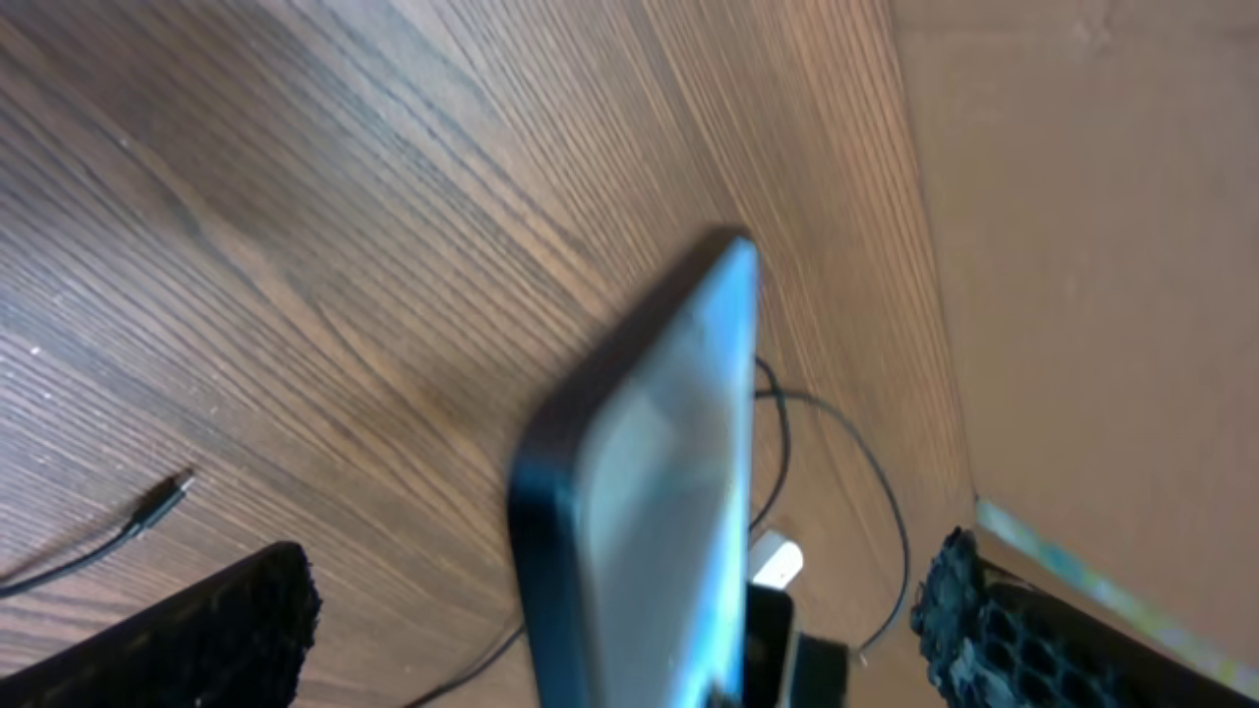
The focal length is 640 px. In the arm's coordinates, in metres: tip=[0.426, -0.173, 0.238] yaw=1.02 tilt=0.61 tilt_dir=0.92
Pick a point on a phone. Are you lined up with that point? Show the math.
Phone: at (671, 412)
Where the gripper would land, going straight down: (303, 199)
Error right in the picture ~ 0.006 m
Error up in the picture ~ 0.030 m, after correcting for the viewing angle (in raw pixels, the point is below the landing spot)
Picture right, in the arm's axes = (cos(yaw), sin(yaw)) = (cos(1.02), sin(1.02)) = (0.523, 0.852)
Picture up, in the arm's axes = (-sin(yaw), cos(yaw)) = (-0.852, 0.523)
Move = error right * picture right + error up * picture up = 0.006 * (0.523, 0.852) + 0.030 * (-0.852, 0.523) = (-0.022, 0.021) m
New position = tip + move = (0.426, -0.173) + (-0.022, 0.021) = (0.404, -0.152) m
Distance to move = sqrt((-0.022)**2 + 0.021**2) = 0.030 m
Lined up (within 0.02 m)? 0.030 >= 0.02, so no
